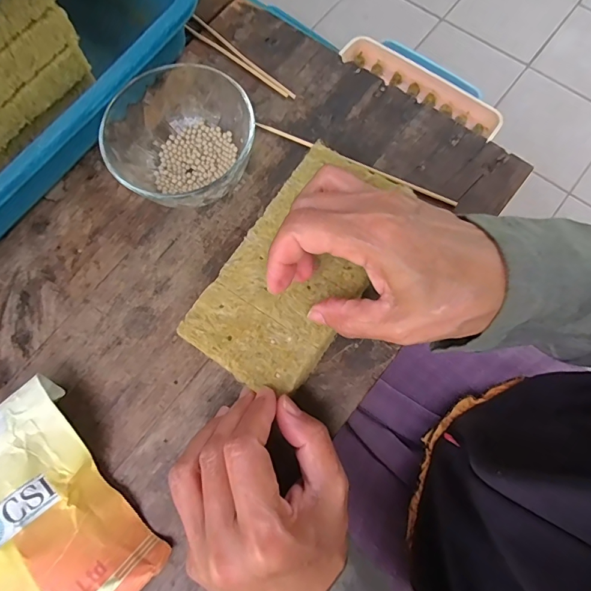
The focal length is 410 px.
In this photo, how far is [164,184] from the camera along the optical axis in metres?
0.268

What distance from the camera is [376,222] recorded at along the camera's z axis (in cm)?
18.1

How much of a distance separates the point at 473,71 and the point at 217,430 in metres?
1.385

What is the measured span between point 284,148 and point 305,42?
92 mm

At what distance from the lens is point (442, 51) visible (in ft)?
4.047

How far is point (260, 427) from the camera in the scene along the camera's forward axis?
0.628 feet

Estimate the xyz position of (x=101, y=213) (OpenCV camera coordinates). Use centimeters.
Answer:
(-13.3, -5.6, 27.9)

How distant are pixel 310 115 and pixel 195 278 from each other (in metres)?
0.142

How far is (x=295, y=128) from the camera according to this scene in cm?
28.9

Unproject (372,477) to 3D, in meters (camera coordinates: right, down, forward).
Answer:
(0.072, 0.170, 0.382)

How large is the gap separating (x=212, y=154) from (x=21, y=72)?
0.110m

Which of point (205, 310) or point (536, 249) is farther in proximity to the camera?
point (205, 310)

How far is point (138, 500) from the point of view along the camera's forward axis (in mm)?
230

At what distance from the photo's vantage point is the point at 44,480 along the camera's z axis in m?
0.211

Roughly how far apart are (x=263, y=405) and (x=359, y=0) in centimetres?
139.9

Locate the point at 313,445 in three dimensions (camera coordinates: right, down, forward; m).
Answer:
(0.009, 0.076, 0.205)

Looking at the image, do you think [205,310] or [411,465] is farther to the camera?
[411,465]

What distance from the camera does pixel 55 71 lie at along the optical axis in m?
0.238

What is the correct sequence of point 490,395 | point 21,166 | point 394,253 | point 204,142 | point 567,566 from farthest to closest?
point 490,395, point 204,142, point 21,166, point 567,566, point 394,253

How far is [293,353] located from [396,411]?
0.742ft

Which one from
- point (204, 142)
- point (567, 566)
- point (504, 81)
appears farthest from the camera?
point (504, 81)

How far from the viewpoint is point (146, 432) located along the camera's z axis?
240 millimetres

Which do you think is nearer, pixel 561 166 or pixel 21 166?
pixel 21 166
